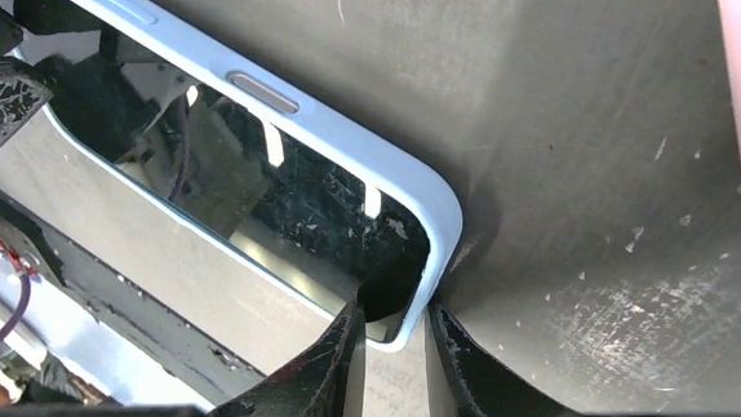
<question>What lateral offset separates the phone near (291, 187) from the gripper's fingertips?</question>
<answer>2.7 cm to the left</answer>
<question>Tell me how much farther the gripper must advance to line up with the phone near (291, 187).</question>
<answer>about 1.3 cm</answer>
